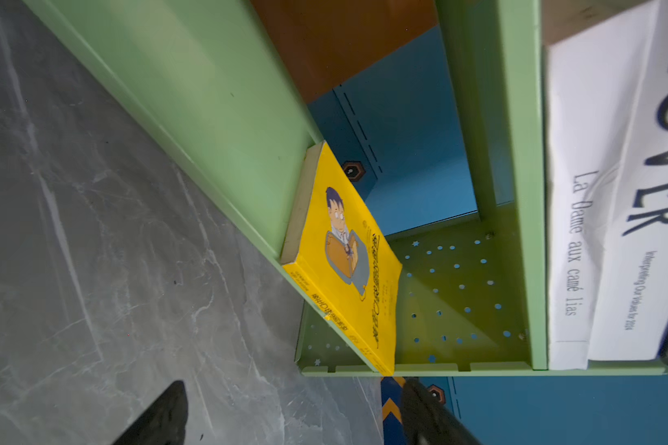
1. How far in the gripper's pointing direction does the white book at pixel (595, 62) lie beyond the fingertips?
43mm
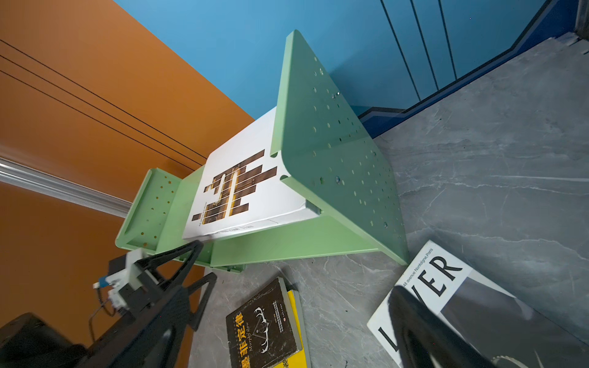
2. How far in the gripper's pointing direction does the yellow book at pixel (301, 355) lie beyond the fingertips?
164mm
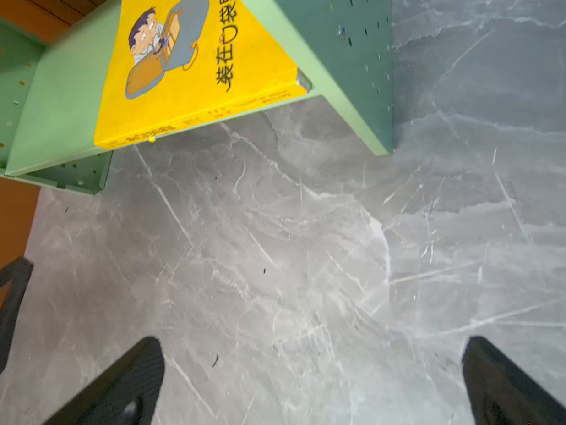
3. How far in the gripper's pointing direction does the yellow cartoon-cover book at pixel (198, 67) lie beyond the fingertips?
163mm
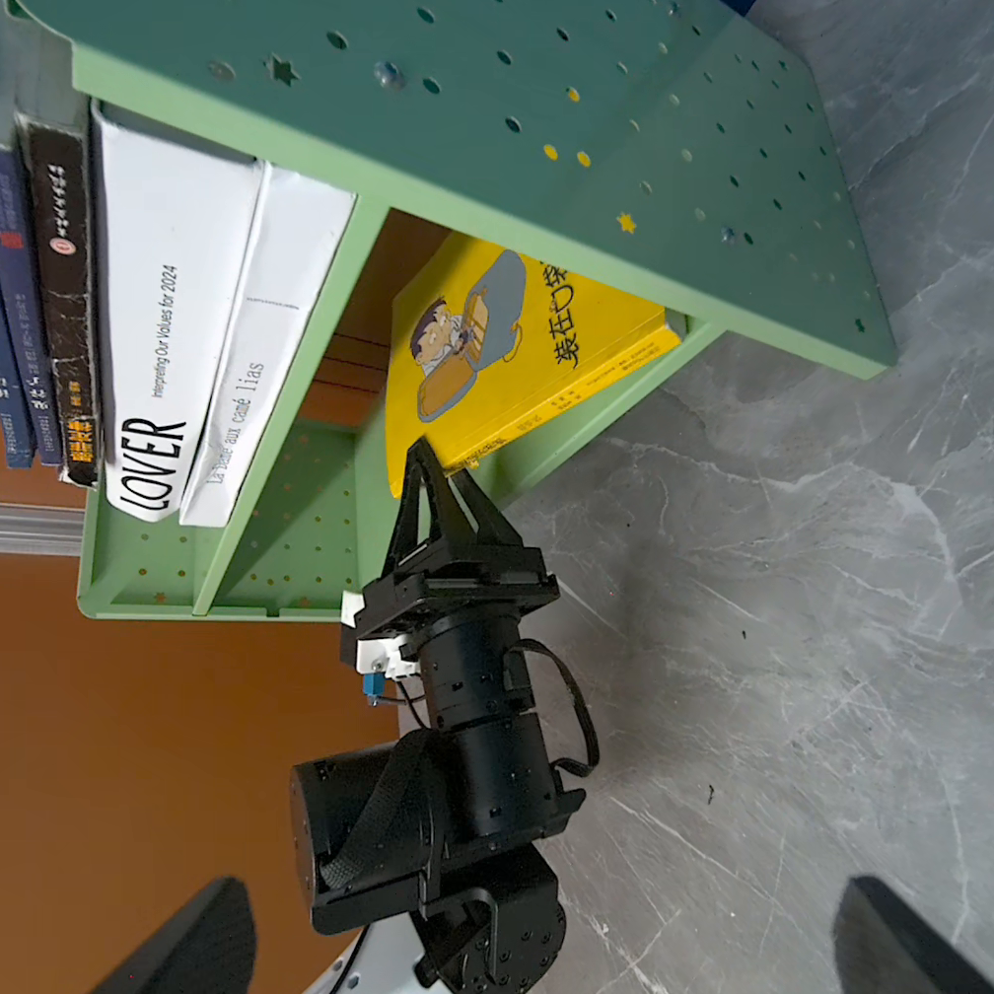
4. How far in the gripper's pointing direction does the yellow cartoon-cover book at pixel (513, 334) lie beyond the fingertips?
307mm
